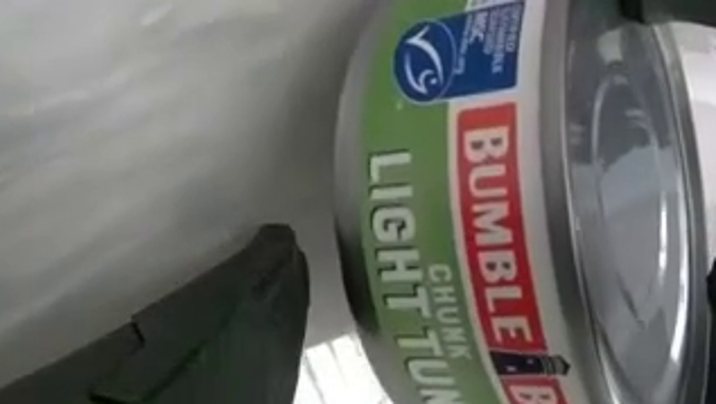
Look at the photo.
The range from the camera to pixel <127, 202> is 0.090 m.
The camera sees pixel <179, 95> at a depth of 0.092 m.
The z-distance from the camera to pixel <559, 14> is 0.090 m.
